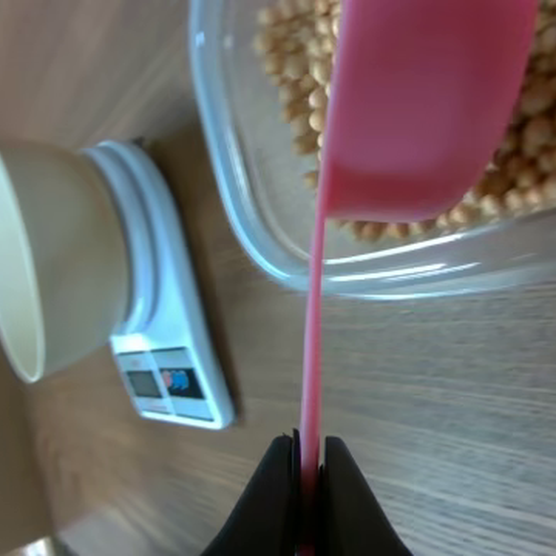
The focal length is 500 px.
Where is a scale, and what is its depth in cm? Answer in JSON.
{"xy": [158, 340], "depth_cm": 36.4}
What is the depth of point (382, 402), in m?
0.24
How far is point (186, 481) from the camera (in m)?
0.44
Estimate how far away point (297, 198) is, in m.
0.16
